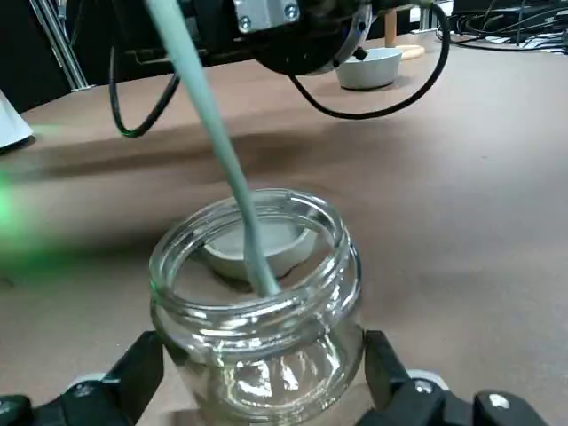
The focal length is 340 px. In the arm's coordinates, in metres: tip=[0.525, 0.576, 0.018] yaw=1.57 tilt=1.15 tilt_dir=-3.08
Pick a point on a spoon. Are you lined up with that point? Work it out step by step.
Spoon: at (209, 115)
Spot straight below the gripper: (272, 358)
Error right in the image ≈ -0.005 m
Error up in the image ≈ 0.020 m
Image right, in the arm's axes = (cos(yaw), sin(yaw)) = (cos(1.57), sin(1.57)) = (0.001, 1.000)
Image up, in the arm's axes = (-sin(yaw), cos(yaw)) = (-1.000, 0.001)
Move = error right × image right + error up × image up = -0.005 × (0.001, 1.000) + 0.020 × (-1.000, 0.001) = (-0.020, -0.005) m
Target = tip + move = (0.525, 0.576) + (-0.020, -0.005) = (0.505, 0.571) m
Length of the move = √((-0.020)² + (-0.005)²) = 0.021 m
Lined up (within 0.02 m)? 0.021 ≥ 0.02, so no
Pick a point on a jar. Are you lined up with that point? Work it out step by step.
Jar: at (266, 365)
Spot straight below the gripper: (272, 358)
Error right in the image ≈ 0.005 m
Error up in the image ≈ -0.031 m
Image right, in the arm's axes = (cos(yaw), sin(yaw)) = (cos(1.57), sin(1.57)) = (0.001, 1.000)
Image up, in the arm's axes = (-sin(yaw), cos(yaw)) = (-1.000, 0.001)
Move = error right × image right + error up × image up = 0.005 × (0.001, 1.000) + (-0.031) × (-1.000, 0.001) = (0.031, 0.005) m
Target = tip + move = (0.525, 0.576) + (0.031, 0.005) = (0.556, 0.581) m
Length of the move = √(0.031² + 0.005²) = 0.031 m
Lined up (within 0.02 m)? 0.031 ≥ 0.02, so no
